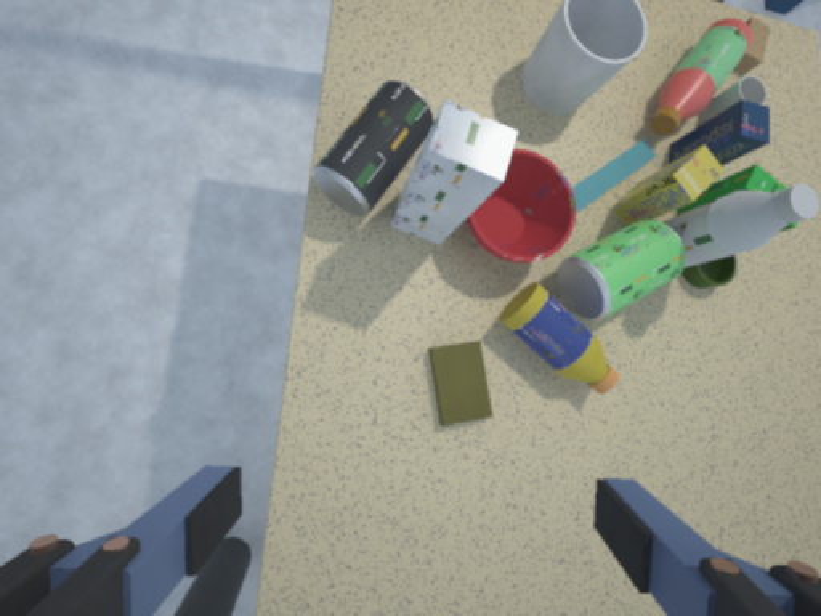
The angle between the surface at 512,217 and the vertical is 90 deg.
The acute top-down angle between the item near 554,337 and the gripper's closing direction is 39 deg.
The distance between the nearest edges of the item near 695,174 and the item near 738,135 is 3.9 centimeters.
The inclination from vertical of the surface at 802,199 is 90 deg.
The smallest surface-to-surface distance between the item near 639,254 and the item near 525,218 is 1.7 centimeters.
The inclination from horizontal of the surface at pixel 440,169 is 90 deg.
